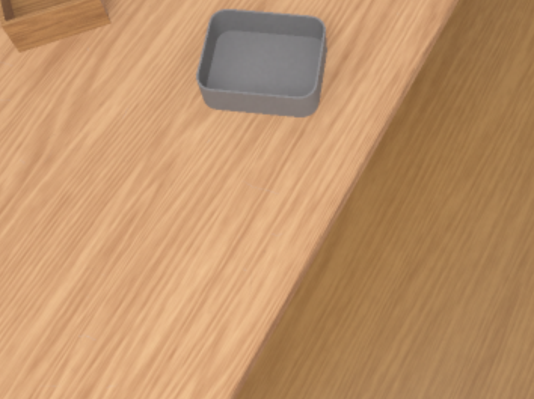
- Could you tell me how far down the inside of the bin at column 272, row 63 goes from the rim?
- 4 cm.
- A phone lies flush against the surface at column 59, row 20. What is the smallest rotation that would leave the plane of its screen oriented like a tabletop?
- 90°.
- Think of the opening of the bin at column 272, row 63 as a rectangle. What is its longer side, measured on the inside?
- 14 cm.
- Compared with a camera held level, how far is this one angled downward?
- 66°.
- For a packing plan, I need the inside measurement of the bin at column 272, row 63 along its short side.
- 11 cm.
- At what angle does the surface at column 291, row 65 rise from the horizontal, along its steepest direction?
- 0°.
